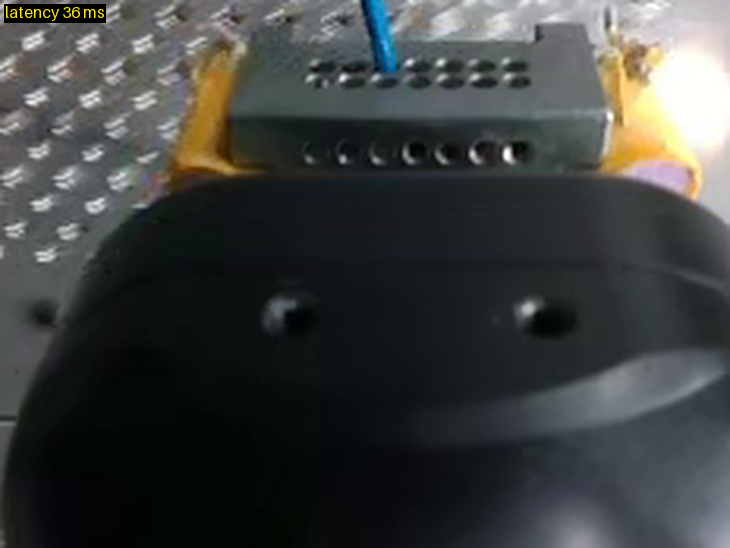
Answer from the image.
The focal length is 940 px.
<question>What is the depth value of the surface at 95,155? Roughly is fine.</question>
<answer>36 centimetres</answer>
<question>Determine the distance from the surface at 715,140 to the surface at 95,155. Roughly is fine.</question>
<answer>24 centimetres</answer>
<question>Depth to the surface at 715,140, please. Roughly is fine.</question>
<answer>36 centimetres</answer>
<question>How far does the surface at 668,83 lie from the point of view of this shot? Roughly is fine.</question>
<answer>35 centimetres</answer>
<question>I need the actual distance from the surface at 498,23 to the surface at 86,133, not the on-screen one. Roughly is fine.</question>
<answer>16 centimetres</answer>
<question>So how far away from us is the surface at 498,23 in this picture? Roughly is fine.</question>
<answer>34 centimetres</answer>
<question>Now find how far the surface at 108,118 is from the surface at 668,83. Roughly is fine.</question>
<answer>21 centimetres</answer>
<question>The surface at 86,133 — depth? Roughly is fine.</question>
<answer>36 centimetres</answer>
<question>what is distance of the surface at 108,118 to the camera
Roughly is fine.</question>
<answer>36 centimetres</answer>
